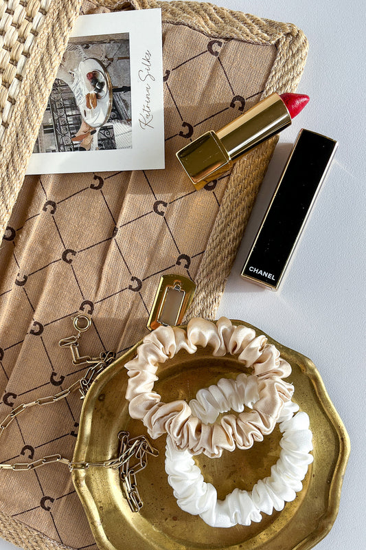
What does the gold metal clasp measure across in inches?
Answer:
0.6 in
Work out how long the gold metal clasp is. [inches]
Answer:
1.1 in
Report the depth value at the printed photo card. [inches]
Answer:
12.1 in
